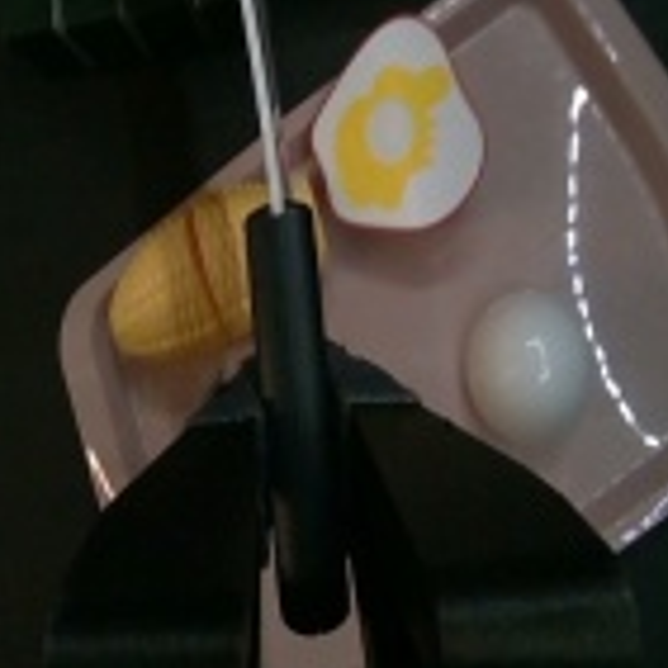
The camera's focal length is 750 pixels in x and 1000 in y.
Q1. how far is it point (532, 30) to point (665, 371)
A. 0.695 metres
B. 0.206 metres
C. 0.379 metres
D. 0.112 metres
A1. D

Q2. Is point (381, 234) nearer the camera than point (613, 646) is?
A. No
B. Yes
A2. A

Q3. How far does point (433, 514) lie from the point of view of this shot?
A. 0.044 metres
B. 0.087 metres
A3. B

Q4. what is distance of point (665, 371) to the camera
A. 0.142 metres
B. 0.286 metres
A4. B

Q5. How far does point (106, 390) lie from the point of view of this shot?
A. 0.296 metres
B. 0.435 metres
A5. A

